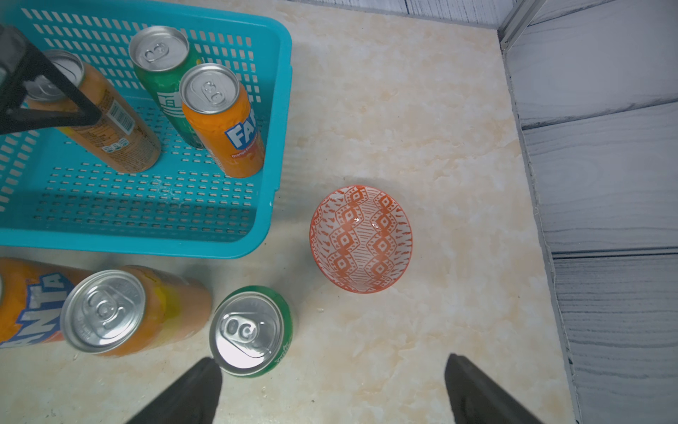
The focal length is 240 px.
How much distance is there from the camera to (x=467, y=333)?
0.980ft

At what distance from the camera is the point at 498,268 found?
326 millimetres

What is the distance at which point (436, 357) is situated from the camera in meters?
0.288

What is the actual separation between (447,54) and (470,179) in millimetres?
230

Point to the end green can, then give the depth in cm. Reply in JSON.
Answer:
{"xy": [251, 330], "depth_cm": 17.6}

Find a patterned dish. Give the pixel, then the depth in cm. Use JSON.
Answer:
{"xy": [361, 239], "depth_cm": 30.7}

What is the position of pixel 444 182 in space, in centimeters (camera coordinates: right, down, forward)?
(16.5, -5.9, 35.4)

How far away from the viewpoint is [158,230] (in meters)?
0.296

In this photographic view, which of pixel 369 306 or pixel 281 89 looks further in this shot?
pixel 369 306

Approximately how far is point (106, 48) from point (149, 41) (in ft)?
0.417

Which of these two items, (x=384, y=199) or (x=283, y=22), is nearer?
(x=384, y=199)

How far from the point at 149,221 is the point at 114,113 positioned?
11.6 centimetres

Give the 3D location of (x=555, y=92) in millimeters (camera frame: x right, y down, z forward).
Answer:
(352, -198, 378)

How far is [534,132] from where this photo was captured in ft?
1.278

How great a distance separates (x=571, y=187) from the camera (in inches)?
13.65

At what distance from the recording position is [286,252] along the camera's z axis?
30.5 centimetres

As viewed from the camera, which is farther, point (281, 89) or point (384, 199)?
point (384, 199)

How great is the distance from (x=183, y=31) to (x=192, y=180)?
0.529 feet

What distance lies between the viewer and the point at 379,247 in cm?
30.1
